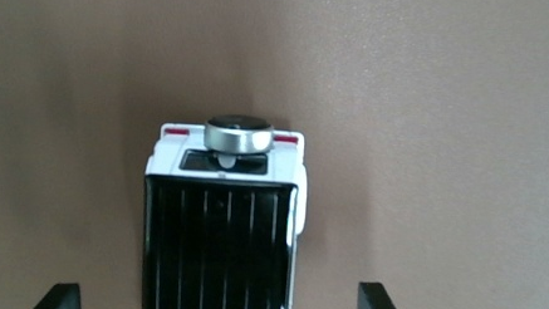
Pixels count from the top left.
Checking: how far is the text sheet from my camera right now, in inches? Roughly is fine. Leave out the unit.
No text sheet in view
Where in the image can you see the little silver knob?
(239,135)
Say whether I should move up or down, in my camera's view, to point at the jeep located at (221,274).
up
